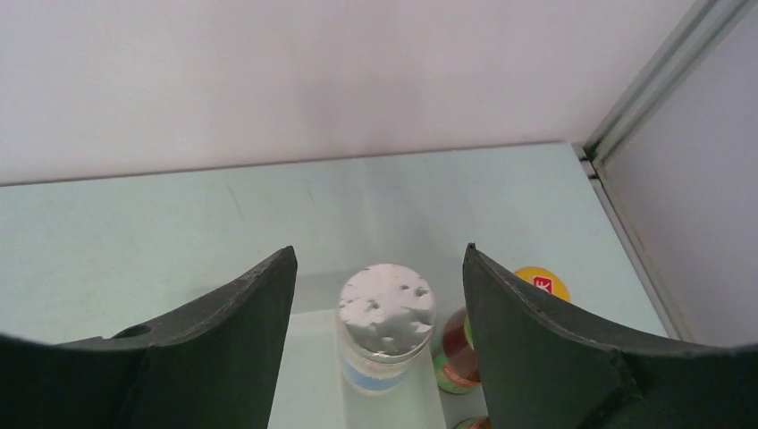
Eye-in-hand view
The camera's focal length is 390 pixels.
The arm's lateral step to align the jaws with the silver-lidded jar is 0.5 cm right.
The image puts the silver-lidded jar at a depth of 22.0 cm.
